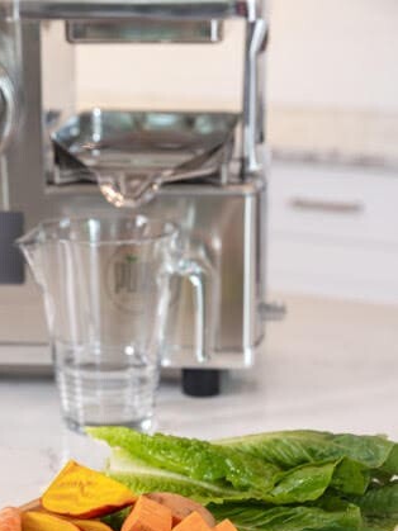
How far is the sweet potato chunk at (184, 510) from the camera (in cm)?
155.8
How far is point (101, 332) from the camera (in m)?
1.900
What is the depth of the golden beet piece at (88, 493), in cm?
157.8
